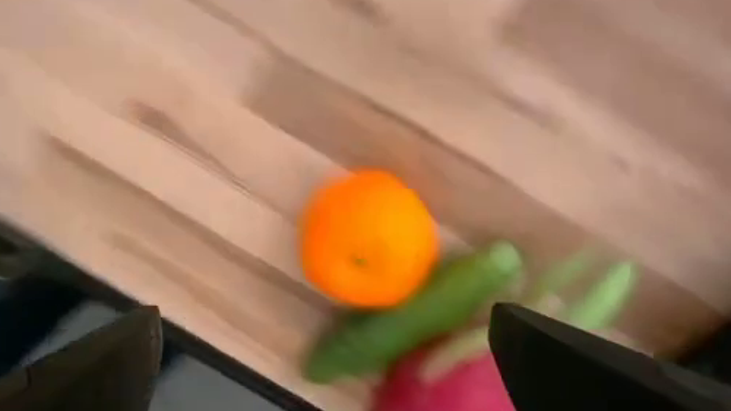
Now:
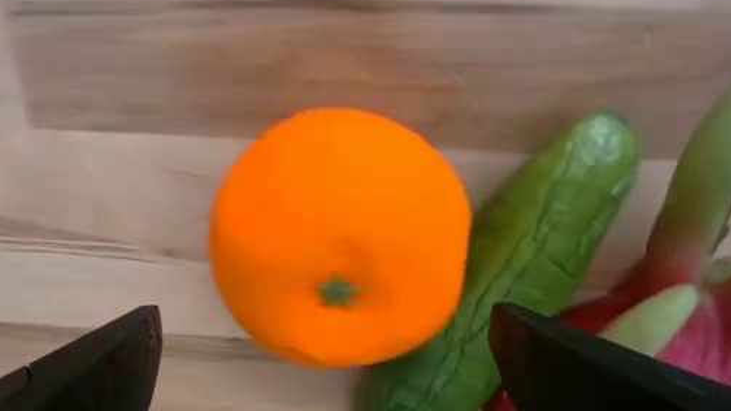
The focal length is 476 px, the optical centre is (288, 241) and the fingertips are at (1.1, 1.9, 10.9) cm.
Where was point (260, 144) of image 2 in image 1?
[356, 177]
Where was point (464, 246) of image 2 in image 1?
[422, 270]
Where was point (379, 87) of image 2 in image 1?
[416, 175]
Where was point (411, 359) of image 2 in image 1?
[365, 319]
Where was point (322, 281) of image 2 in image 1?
[354, 250]
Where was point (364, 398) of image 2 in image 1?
[327, 333]
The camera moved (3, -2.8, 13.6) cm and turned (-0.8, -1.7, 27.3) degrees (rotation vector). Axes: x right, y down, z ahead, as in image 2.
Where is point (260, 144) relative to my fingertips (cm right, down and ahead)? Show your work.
In image 1: (356, 177)
Lens distortion: small
With the camera's turn undone = (356, 177) rotated by (0.8, 1.7, -27.3) degrees = (331, 143)
Shift in x = 331 - 260 = 71 px
Pixels from centre = 331 - 288 = 43 px
Depth = (focal length * move right - pixels from centre * move ahead) / shift = (476 * 3 - 43 * 13.6) / 71 = (1428 - 584.8) / 71 = 843.2 / 71 = 11.9 cm
Right of the camera = (x - centre x) * depth / focal length = (260 - 288) * 11.9 / 476 = -0.7 cm
Down from the camera = (y - centre y) * depth / focal length = (144 - 241) * 11.9 / 476 = -2.4 cm
From the fingertips = (right, down, depth) - fingertips = (-0.7, -2.4, 11.9) - (1.1, 1.9, 10.9) = (-1.8, -4.3, 1.0) cm
Between the fingers? no
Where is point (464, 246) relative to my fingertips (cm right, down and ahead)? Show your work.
In image 1: (422, 270)
Lens distortion: small
With the camera's turn undone = (422, 270) rotated by (0.8, 1.7, -27.3) degrees = (434, 195)
Shift in y = 195 - 246 = -51 px
Pixels from centre = 195 - 241 = -46 px
Depth = (focal length * move down - pixels from centre * move ahead) / shift = (476 * (-2.8) - (-46) * 13.6) / (-51) = (-1332.8 - (-625.6)) / (-51) = -707.2 / (-51) = 13.9 cm
Right of the camera = (x - centre x) * depth / focal length = (464 - 288) * 13.9 / 476 = 5.1 cm
Down from the camera = (y - centre y) * depth / focal length = (246 - 241) * 13.9 / 476 = 0.1 cm
From the fingertips = (right, down, depth) - fingertips = (5.1, 0.1, 13.9) - (1.1, 1.9, 10.9) = (4.0, -1.8, 3.0) cm
Between the fingers? no
